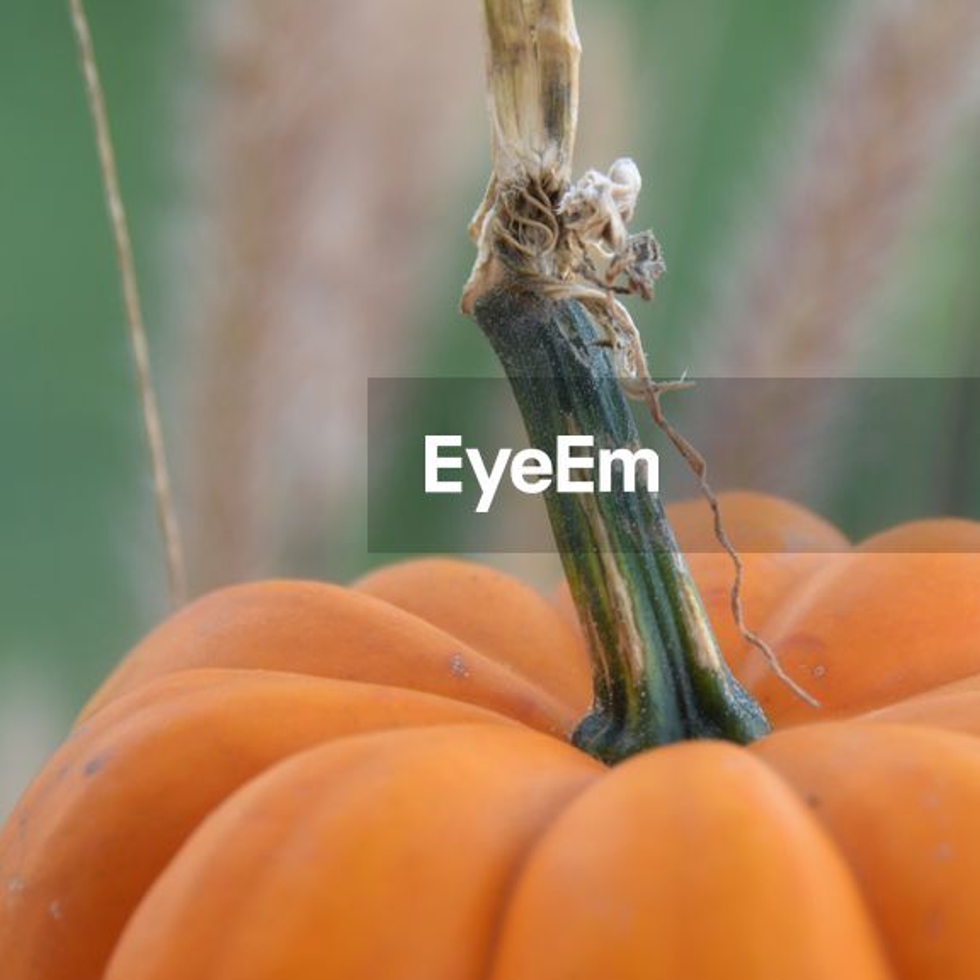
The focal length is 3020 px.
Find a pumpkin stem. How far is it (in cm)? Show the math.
Location: (616, 541)
Edges: (516, 284), (681, 737)
Apparent size = sqrt((681 - 516)**2 + (737 - 284)**2) = 482 px
Real size ~ 2.6 cm
Distance = focal length * real size / apparent size = 3020 * 2.6 / 482 = 16.3 cm
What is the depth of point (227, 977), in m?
0.143
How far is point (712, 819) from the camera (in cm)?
14.3
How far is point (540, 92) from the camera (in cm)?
16.1
